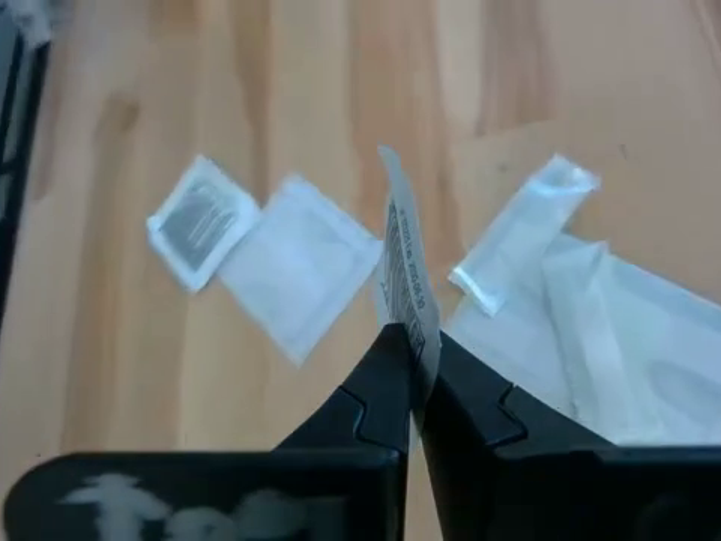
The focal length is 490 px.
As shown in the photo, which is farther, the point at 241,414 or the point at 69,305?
the point at 69,305

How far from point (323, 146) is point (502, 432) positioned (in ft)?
0.590

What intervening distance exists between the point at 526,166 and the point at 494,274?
0.042m

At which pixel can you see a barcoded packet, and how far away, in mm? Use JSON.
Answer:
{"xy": [406, 281], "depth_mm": 105}

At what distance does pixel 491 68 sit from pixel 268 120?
0.108 m

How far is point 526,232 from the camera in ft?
0.560

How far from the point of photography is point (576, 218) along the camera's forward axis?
16.4 centimetres

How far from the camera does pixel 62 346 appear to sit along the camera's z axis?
261mm

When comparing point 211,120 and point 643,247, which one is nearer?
point 643,247

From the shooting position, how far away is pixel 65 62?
1.106ft

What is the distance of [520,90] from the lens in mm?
186

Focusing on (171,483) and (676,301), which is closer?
(171,483)

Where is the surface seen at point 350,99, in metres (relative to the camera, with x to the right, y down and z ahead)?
(-0.004, -0.077, 0.221)

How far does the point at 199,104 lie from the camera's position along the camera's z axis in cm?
26.5

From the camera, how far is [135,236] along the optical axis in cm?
25.9

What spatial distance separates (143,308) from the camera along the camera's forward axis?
0.242m

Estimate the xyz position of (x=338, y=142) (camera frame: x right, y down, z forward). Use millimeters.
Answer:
(-10, -57, 218)

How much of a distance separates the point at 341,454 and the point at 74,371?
0.262 m
